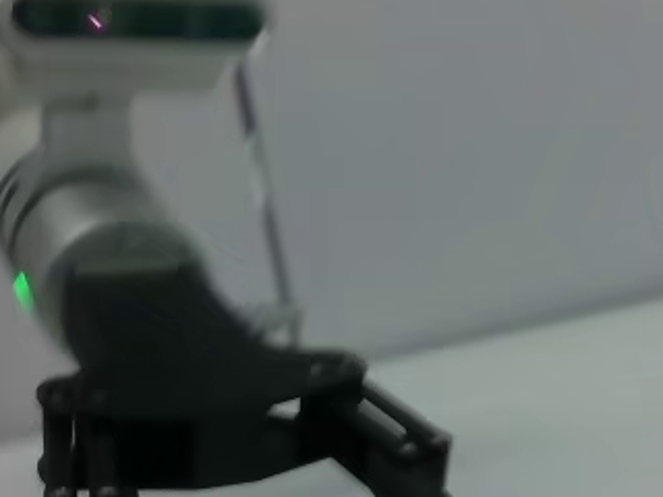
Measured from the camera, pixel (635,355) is 743 millimeters away.
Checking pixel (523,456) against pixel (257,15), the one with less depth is pixel (257,15).
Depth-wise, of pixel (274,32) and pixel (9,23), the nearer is pixel (9,23).
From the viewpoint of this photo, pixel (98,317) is 396 millimeters away.
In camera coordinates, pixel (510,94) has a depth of 848 millimeters.
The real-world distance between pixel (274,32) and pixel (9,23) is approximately 409 millimeters.
